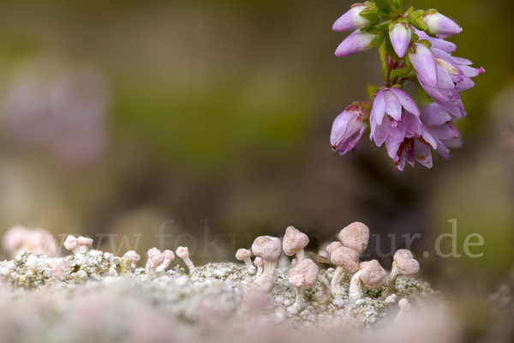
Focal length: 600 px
the cluster of lichen stalks at 335,256 longest dimension = 15 mm
the cluster of lichen stalks at 335,256 depth estimate = 48 mm
required jaw opening for the pink heather flower cluster at 409,63 = 13 mm
the flower bud at 348,129 z distance from camera = 50 mm
